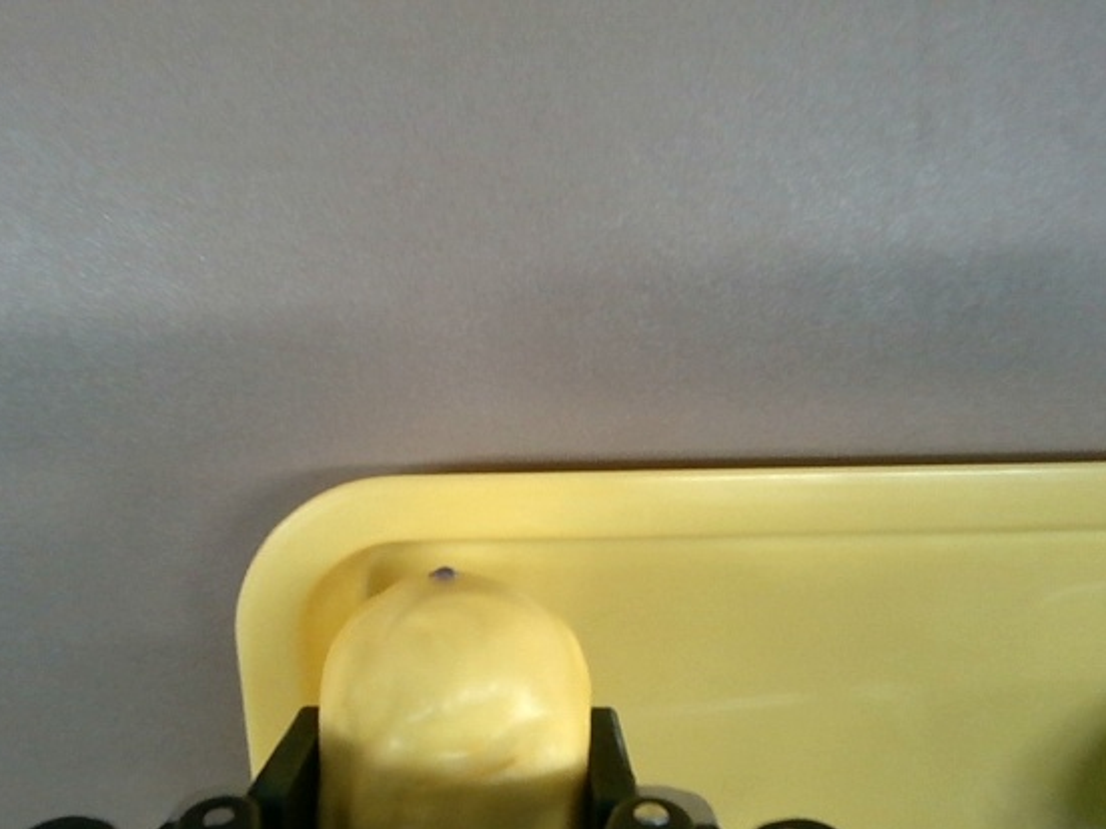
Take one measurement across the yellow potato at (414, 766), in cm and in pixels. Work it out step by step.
Actual span ≈ 4.5 cm
Endpoints: (321, 759), (585, 780)
Apparent span = sqrt((585 - 321)^2 + (780 - 759)^2) = 265 px
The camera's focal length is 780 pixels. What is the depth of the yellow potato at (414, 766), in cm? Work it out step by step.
Depth = focal length * actual span / apparent span = 780 * 4.5 / 265 = 13.2 cm
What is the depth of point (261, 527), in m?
0.174
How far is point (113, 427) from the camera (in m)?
0.167
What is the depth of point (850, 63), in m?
0.159
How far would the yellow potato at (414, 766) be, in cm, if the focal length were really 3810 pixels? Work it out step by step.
Depth = focal length * actual span / apparent span = 3810 * 4.5 / 265 = 64.7 cm
